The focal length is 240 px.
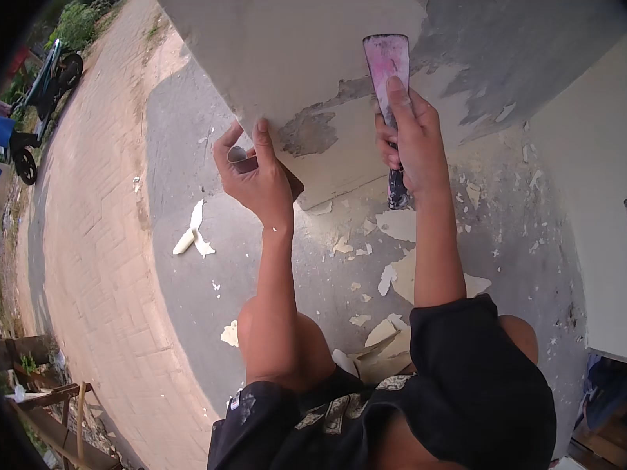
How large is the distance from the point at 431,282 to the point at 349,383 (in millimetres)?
315

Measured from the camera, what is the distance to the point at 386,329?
0.582m

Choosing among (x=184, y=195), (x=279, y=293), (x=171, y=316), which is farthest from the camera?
(x=184, y=195)

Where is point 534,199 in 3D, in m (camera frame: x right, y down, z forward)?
(0.713, -0.121, 0.529)

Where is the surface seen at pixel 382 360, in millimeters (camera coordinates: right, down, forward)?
(180, 342, 570)

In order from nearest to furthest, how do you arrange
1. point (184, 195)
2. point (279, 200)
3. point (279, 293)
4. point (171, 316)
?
1. point (279, 200)
2. point (279, 293)
3. point (171, 316)
4. point (184, 195)

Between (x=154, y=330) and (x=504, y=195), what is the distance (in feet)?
4.475

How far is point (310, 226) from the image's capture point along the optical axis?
2.151 feet

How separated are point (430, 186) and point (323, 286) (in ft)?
1.566

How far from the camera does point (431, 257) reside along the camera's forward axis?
0.267 metres

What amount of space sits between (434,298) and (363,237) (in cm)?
35.4

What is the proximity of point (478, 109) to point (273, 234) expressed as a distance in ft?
1.599

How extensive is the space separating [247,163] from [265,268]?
0.398ft

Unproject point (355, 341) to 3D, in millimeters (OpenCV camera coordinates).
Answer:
(110, 290, 606)

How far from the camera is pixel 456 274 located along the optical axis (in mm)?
272

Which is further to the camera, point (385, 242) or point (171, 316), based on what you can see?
point (171, 316)

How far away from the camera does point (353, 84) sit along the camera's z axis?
8.54 inches

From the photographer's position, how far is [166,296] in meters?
0.743

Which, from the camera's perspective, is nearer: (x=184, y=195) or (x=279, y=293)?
(x=279, y=293)

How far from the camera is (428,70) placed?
0.216 m

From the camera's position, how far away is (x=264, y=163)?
0.237 m

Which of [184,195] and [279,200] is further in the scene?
[184,195]

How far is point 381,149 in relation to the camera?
0.738ft
